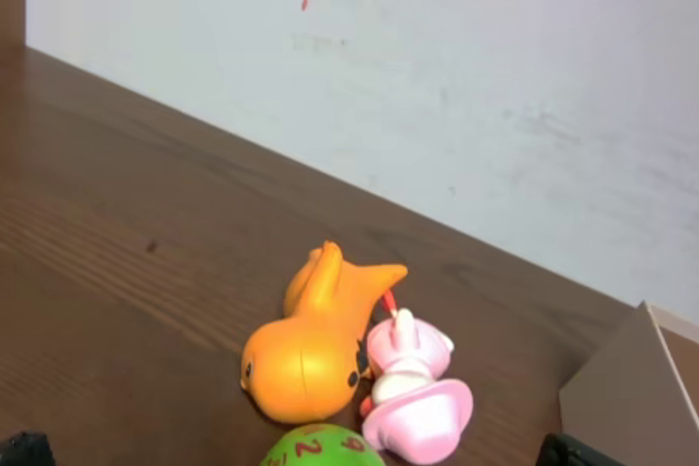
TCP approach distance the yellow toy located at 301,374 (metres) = 0.15
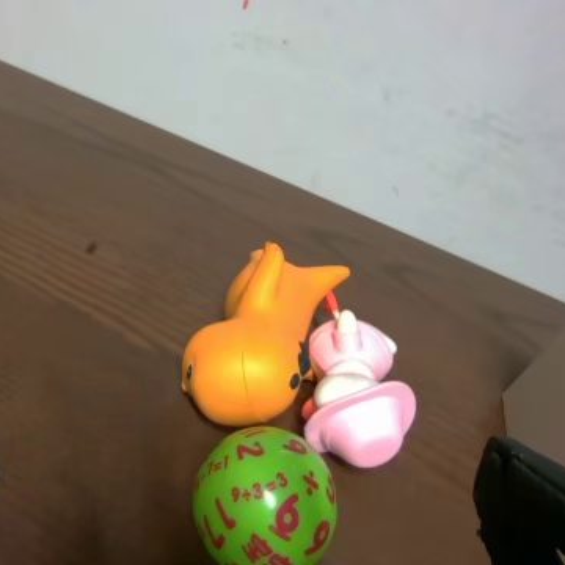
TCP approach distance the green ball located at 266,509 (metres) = 0.08
